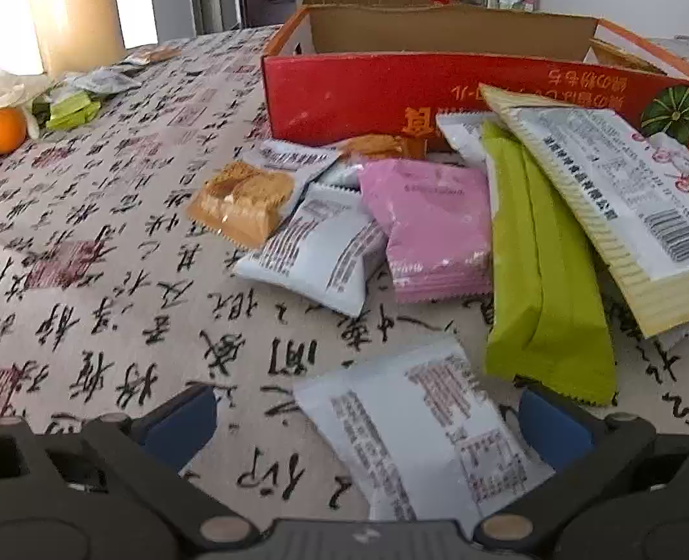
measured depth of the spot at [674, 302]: 150 mm
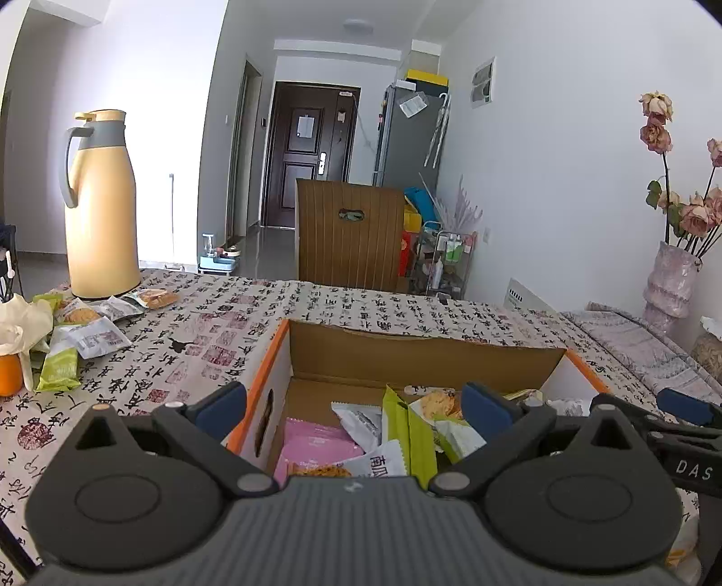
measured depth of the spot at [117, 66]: 1806 mm
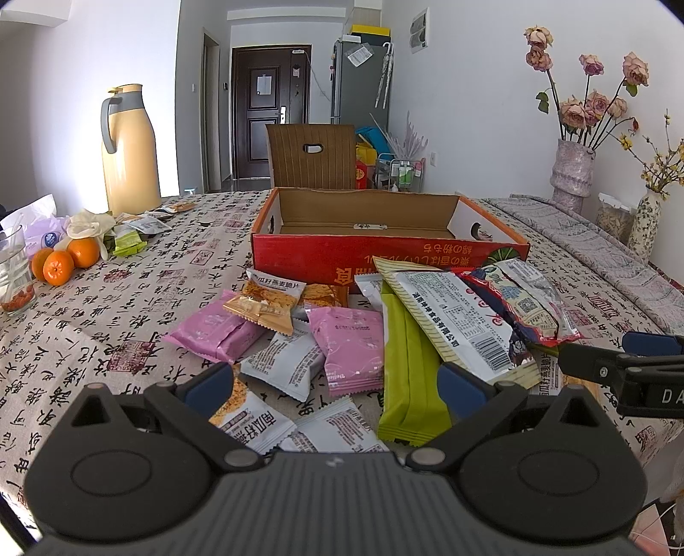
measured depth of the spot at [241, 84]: 3915 mm
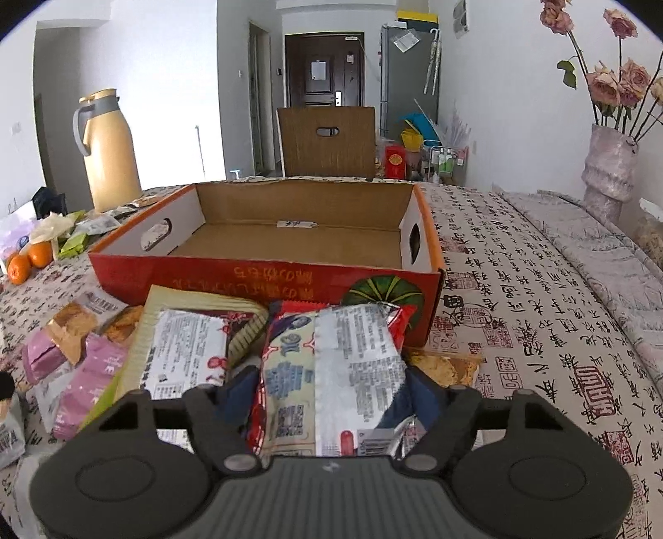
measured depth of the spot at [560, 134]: 721 mm
